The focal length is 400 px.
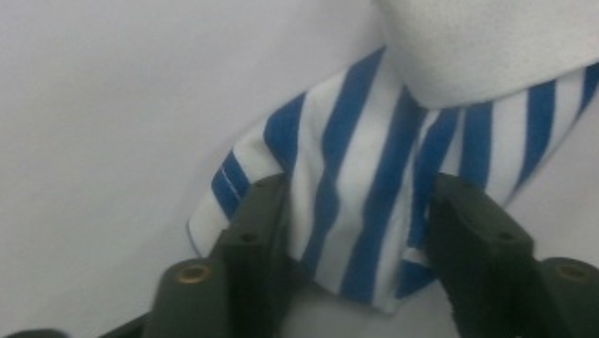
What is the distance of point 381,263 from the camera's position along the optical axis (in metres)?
0.090

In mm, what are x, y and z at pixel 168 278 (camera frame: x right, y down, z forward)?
(-22, 18, 66)

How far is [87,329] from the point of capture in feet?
0.320

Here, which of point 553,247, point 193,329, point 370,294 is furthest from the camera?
point 553,247

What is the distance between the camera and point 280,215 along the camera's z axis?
8.5 cm

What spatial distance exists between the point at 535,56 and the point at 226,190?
0.085 m

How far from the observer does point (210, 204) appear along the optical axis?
0.324 feet

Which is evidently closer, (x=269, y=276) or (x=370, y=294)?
(x=269, y=276)

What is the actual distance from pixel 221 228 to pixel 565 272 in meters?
0.068

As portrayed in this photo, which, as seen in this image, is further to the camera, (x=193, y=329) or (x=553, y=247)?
(x=553, y=247)

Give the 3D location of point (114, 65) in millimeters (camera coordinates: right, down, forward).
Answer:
(-59, -33, 131)

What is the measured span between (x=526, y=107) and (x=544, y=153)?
13 mm

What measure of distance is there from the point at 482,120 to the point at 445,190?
0.022 m

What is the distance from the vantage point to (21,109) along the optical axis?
0.122m

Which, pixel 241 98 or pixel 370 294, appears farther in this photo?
pixel 241 98

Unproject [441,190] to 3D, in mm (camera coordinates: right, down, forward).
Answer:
(31, 5, 85)

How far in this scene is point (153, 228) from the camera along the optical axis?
10.9 centimetres

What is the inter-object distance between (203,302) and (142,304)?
0.161 feet

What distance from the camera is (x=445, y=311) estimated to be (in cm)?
10.1

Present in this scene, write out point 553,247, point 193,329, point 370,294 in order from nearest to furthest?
point 193,329
point 370,294
point 553,247

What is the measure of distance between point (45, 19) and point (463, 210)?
14.4cm

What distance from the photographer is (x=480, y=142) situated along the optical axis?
0.092 m

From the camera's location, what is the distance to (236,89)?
0.429 ft
